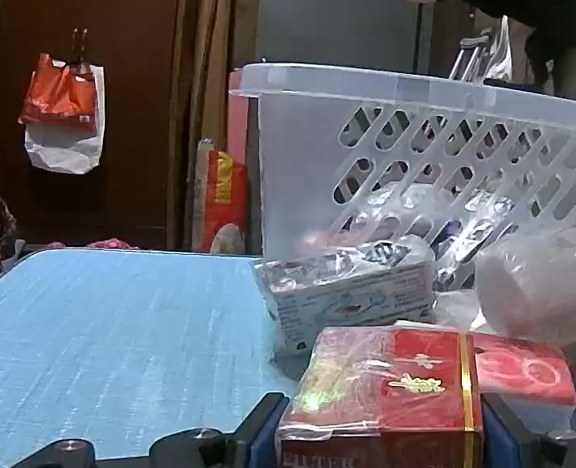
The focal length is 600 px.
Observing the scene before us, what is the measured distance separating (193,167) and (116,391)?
244.3cm

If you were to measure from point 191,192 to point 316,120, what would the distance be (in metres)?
2.394

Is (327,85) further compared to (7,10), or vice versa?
(7,10)

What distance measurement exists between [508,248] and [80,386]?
7.35 inches

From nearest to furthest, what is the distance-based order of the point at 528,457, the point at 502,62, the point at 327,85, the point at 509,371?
the point at 528,457 < the point at 509,371 < the point at 327,85 < the point at 502,62

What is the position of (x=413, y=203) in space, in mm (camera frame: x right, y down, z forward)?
(60, -15, 281)

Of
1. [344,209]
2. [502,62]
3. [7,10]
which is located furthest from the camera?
[7,10]

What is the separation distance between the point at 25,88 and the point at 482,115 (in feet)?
7.915

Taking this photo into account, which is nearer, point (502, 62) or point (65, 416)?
point (65, 416)

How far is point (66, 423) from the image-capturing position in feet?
0.662

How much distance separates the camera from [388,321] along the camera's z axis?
263 mm

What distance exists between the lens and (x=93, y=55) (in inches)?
89.90

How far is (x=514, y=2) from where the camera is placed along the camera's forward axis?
4.083 ft

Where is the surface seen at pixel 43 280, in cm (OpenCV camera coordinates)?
(-15.7, 2.7, 35.9)

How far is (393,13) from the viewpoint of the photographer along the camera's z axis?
2.681 metres

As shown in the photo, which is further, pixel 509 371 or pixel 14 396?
pixel 14 396

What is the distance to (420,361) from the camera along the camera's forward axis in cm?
15.1

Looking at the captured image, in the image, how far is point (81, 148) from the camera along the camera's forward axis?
229.8cm

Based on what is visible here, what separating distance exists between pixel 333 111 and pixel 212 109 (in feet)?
8.223

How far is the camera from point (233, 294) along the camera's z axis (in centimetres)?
35.4

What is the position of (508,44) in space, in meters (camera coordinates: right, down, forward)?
(0.547, -0.494, 1.406)

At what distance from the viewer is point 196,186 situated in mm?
2609

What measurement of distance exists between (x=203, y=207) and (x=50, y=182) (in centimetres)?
67.9
